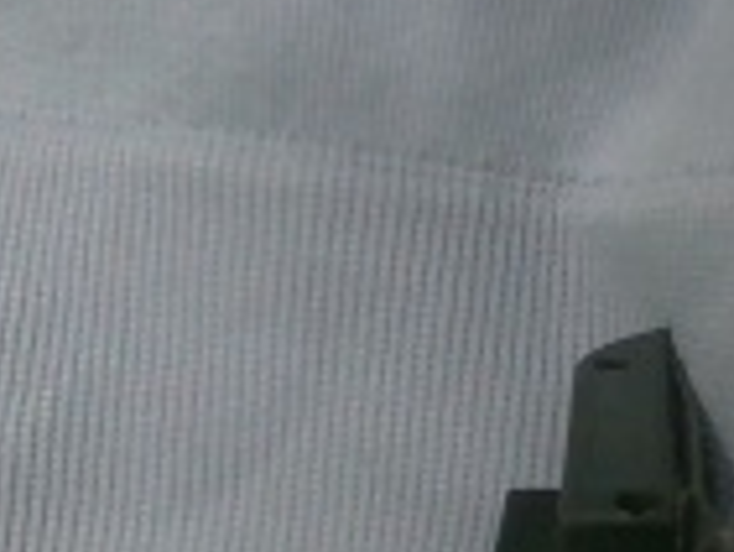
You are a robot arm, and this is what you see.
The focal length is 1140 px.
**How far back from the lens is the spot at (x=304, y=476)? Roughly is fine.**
about 120 millimeters

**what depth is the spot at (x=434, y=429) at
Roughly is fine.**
about 118 millimeters

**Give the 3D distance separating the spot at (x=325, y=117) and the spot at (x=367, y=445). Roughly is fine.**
about 42 millimeters

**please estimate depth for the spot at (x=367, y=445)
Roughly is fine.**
about 120 millimeters

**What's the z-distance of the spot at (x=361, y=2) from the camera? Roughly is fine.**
about 145 millimeters

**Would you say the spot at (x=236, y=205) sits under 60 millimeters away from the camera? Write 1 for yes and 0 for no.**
0

